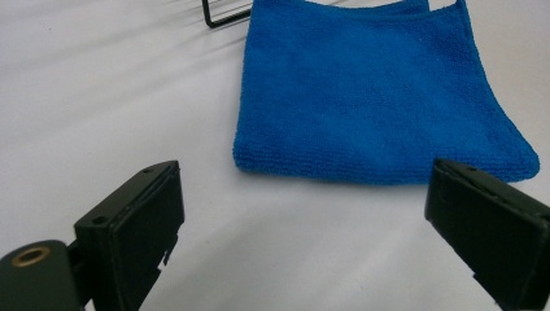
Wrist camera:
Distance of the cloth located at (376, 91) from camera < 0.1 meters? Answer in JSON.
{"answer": false}
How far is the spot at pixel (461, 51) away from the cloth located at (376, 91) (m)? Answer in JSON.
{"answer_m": 0.072}
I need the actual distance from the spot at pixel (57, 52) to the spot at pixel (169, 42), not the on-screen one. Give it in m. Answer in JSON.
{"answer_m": 0.075}
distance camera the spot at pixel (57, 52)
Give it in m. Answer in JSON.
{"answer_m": 0.195}
